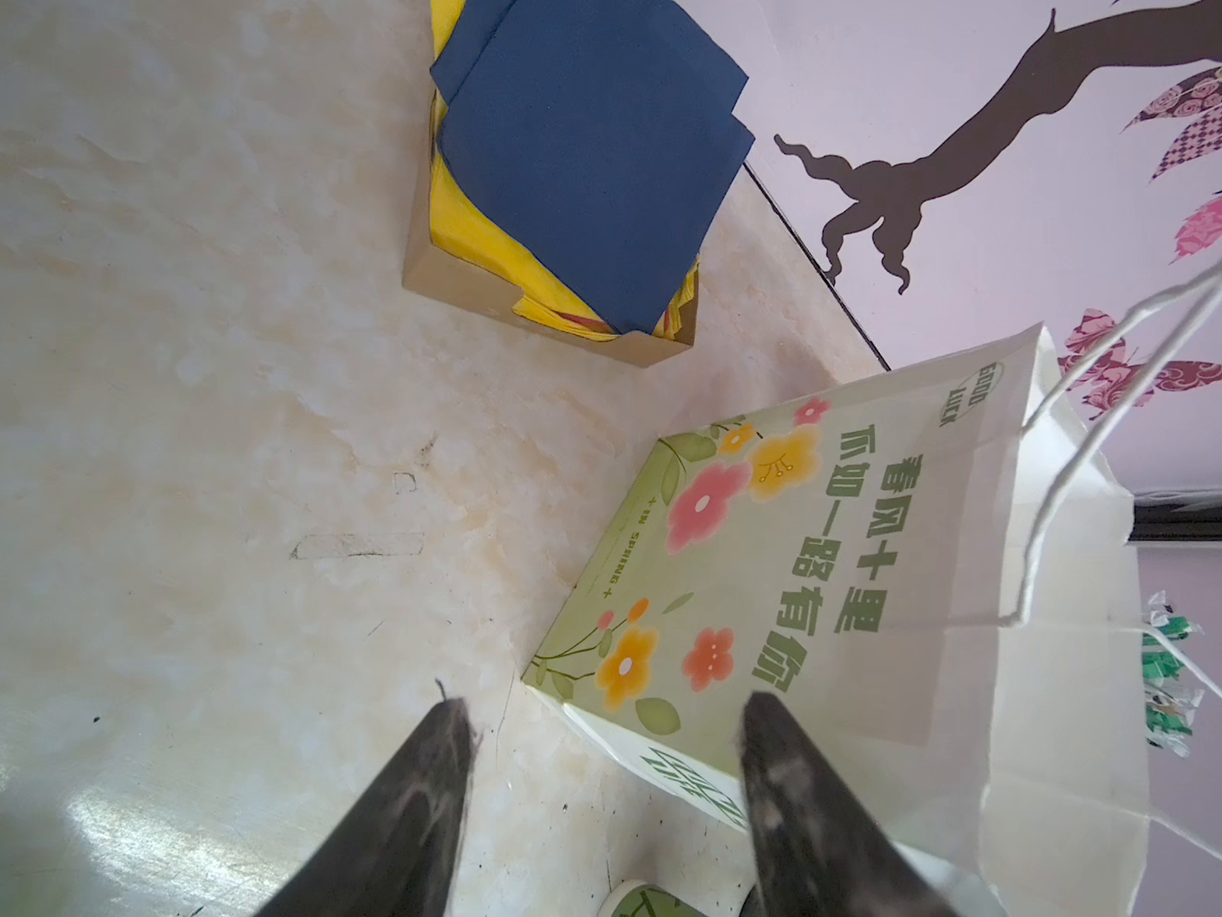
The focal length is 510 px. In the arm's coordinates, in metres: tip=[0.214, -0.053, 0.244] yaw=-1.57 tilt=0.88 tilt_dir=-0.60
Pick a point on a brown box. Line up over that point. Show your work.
Brown box: at (443, 278)
Spot straight below the gripper: (356, 619)
Offset right in the picture ≈ 0.026 m
Offset up in the picture ≈ 0.188 m
Picture right, in the arm's axes = (cos(yaw), sin(yaw)) = (cos(-1.57), sin(-1.57)) = (0.001, -1.000)
Picture up, in the arm's axes = (-sin(yaw), cos(yaw)) = (1.000, 0.001)
Move = offset right × picture right + offset up × picture up = 0.026 × (0.001, -1.000) + 0.188 × (1.000, 0.001) = (0.188, -0.026) m
New position = tip + move = (0.214, -0.053) + (0.188, -0.026) = (0.402, -0.079) m
Distance to move = √(0.188² + (-0.026)²) = 0.190 m
Lined up before moving (within 0.02 m)? 0.190 ≥ 0.02, so no
